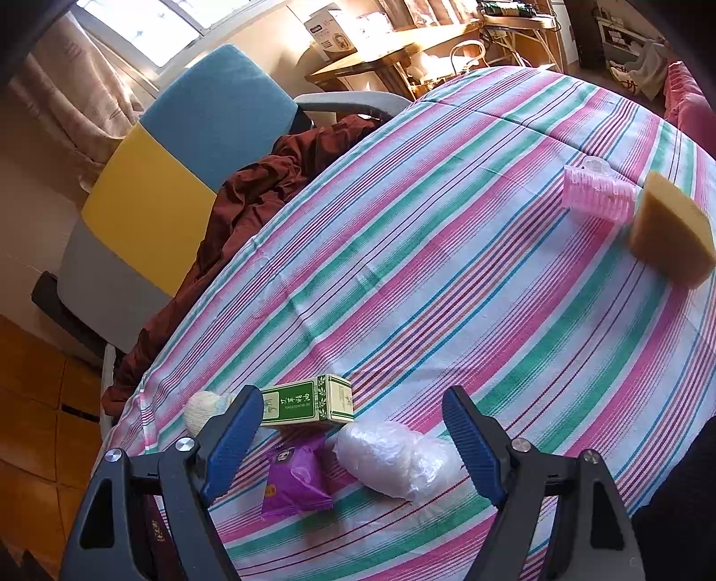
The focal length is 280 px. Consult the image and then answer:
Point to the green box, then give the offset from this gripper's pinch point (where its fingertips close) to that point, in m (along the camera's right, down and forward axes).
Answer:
[307, 401], offset (-0.031, 0.023, 0.046)

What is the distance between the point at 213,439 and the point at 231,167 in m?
0.841

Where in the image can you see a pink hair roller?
(598, 199)

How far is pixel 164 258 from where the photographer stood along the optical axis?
2.456 ft

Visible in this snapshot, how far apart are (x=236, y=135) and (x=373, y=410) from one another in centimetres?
82.9

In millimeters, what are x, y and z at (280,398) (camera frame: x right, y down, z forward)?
(-51, 63, 188)

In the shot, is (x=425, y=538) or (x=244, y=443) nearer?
(x=244, y=443)

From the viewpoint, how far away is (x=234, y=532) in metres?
0.182

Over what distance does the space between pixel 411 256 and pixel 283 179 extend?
39.0 centimetres

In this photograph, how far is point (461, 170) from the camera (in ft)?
0.760

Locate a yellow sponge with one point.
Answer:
(671, 230)

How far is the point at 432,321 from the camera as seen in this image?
189mm

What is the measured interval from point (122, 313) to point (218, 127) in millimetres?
740

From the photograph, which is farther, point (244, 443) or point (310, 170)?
point (310, 170)

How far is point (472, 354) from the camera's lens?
0.164 m

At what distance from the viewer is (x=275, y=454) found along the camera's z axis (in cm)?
17.6

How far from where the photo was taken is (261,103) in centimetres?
61.3

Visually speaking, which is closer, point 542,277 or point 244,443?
point 244,443

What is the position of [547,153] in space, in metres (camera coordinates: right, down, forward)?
(0.195, -0.157, 0.187)

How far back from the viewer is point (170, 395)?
0.316m
